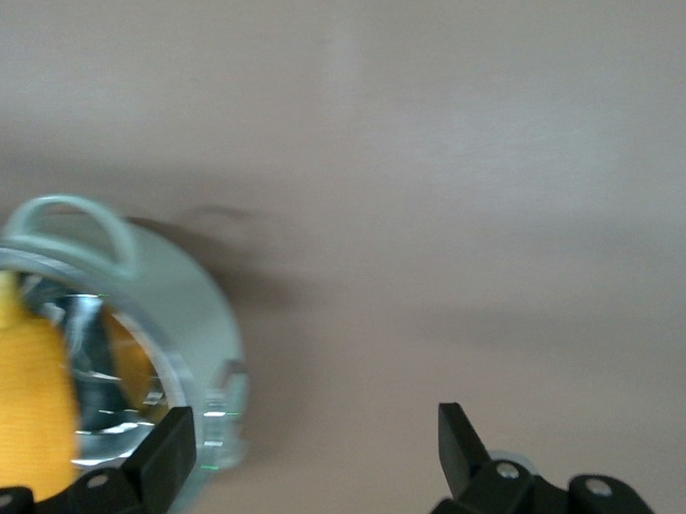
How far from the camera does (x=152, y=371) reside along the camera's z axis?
31.5 centimetres

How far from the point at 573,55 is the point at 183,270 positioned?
0.35m

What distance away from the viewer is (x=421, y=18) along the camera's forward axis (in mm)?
330

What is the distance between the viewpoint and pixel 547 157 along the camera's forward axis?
356 millimetres

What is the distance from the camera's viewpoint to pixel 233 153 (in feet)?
1.15

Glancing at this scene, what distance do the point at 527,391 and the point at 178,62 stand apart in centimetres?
43.3

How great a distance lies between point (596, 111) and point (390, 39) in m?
0.18

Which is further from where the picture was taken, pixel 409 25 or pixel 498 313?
pixel 498 313

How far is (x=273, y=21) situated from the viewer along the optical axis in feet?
1.08

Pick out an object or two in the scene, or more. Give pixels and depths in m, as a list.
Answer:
- corn (39, 397): 0.250 m
- pot (203, 353): 0.280 m

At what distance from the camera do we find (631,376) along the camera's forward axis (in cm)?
40.4

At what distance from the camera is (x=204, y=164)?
0.35 metres

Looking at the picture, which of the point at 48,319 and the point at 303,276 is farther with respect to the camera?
the point at 303,276

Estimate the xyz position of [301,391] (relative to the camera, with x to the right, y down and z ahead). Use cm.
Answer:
(-4.2, 12.8, 39.9)

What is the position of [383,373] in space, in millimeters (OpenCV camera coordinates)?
(36, 110, 397)

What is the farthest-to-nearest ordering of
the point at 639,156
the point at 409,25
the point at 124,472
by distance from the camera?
the point at 639,156 > the point at 409,25 > the point at 124,472

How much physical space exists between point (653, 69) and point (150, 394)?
486 mm

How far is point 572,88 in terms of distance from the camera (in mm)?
344
